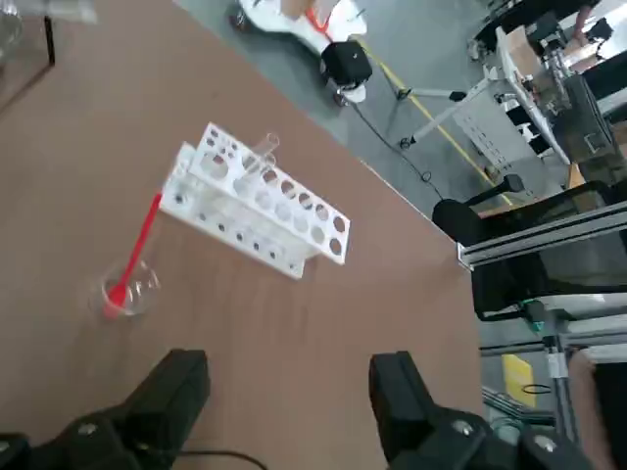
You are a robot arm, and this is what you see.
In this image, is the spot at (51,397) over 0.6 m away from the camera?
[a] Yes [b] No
[b]
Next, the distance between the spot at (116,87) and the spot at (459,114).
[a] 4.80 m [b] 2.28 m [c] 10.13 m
[b]
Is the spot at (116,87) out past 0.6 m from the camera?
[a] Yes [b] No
[b]
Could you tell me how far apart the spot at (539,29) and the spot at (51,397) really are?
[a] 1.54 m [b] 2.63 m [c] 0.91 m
[b]
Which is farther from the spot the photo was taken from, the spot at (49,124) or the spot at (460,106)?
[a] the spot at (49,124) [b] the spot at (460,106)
[b]
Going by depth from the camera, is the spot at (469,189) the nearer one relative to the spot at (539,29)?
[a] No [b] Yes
[a]
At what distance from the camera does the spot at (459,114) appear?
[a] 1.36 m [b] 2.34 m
[b]
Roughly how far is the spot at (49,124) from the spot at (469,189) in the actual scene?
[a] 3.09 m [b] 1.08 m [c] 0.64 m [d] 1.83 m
[a]
